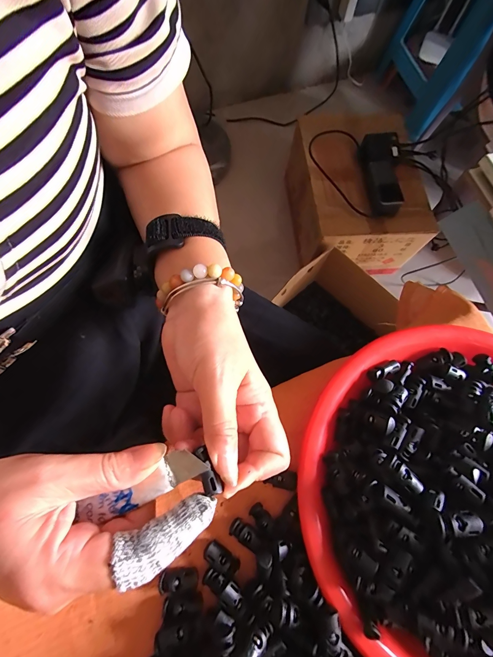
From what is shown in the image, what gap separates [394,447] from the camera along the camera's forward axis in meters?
0.22

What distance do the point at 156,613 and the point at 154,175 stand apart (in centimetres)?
33.5

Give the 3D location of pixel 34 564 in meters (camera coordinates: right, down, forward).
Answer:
(-0.093, 0.103, 0.131)

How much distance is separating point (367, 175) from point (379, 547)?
75.8 cm

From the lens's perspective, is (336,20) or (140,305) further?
(336,20)

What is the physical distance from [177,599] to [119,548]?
0.371 feet

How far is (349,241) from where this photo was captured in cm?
69.4

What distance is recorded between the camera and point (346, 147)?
75.7cm

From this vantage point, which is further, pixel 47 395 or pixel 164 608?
pixel 47 395

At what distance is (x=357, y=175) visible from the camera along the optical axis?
73.4 cm

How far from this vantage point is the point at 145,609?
21.4 centimetres

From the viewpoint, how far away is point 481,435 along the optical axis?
0.709ft

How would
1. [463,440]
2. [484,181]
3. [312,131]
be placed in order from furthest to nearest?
1. [312,131]
2. [484,181]
3. [463,440]

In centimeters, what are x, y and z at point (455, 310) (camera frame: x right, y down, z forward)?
(22.0, -1.9, 31.3)

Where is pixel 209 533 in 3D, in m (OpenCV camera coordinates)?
(-0.029, 0.158, 0.230)

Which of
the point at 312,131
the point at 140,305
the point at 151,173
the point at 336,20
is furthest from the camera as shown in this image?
the point at 336,20

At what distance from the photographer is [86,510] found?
172mm

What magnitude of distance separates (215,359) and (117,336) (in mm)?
155

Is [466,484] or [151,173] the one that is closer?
[466,484]

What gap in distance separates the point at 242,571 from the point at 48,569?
0.14 metres

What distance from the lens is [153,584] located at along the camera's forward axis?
21.9 cm

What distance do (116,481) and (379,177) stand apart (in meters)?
0.79

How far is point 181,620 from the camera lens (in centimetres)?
20.2
